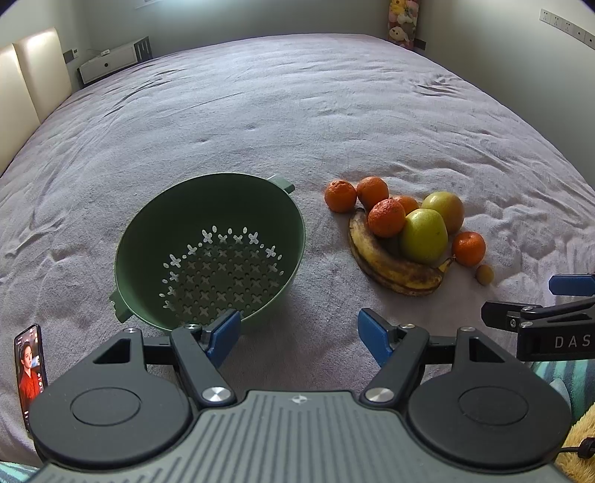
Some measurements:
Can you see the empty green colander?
yes
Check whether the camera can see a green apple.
yes
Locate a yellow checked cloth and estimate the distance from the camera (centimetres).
No yellow checked cloth in view, so I can't say.
